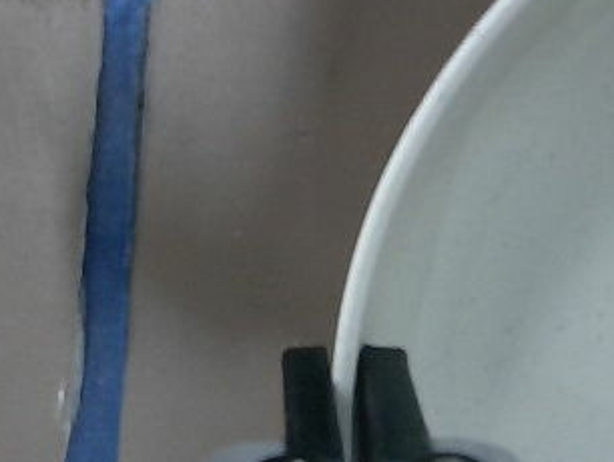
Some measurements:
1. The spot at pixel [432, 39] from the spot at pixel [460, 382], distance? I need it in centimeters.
6.3 centimeters
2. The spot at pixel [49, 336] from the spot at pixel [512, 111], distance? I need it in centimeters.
9.2 centimeters
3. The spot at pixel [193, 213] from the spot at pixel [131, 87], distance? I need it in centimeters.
2.5 centimeters
